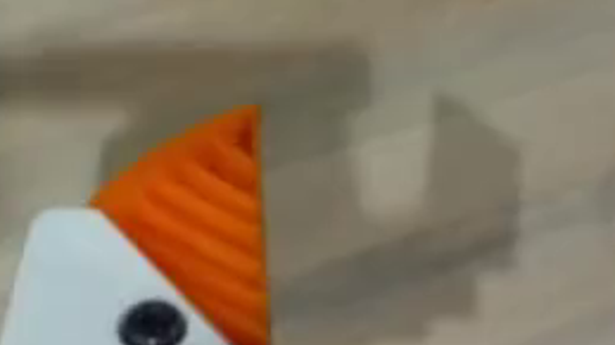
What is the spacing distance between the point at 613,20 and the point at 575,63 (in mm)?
30

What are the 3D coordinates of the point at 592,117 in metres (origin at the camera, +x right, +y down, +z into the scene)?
(0.135, -0.026, 0.418)

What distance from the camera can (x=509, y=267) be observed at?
405 millimetres

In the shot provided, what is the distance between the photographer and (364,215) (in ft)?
1.30

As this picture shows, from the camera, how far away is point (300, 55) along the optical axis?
0.40m

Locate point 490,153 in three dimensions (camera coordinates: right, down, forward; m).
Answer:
(0.085, -0.009, 0.408)

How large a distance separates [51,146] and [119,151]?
0.098ft

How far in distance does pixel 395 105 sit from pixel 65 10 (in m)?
0.16

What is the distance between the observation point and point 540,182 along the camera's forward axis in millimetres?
411

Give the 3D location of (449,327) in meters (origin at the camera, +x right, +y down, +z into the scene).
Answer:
(0.064, 0.070, 0.399)

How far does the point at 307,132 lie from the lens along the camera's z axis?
0.39 m

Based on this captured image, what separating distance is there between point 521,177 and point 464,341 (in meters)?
0.08

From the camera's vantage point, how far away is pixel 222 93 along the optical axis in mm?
388

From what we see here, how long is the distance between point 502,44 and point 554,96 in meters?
0.04

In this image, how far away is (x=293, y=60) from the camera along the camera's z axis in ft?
1.30

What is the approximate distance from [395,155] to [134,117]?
0.394 ft

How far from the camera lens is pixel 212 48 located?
0.39 m

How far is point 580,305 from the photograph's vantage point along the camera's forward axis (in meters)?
0.41
